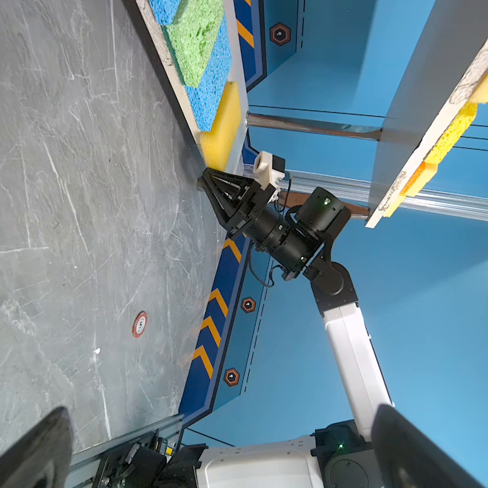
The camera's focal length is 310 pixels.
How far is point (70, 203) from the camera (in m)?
0.314
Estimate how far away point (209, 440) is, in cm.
82.8
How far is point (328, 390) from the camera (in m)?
0.818
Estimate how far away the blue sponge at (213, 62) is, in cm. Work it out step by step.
True span ≈ 12.4 cm
Opposite edges: (195, 117), (226, 25)
Span in the image = √((226 - 195)² + (117 - 25)²) = 97 px
Depth = focal length · true span / span in the image = 310 · 12.4 / 97 = 39.6 cm
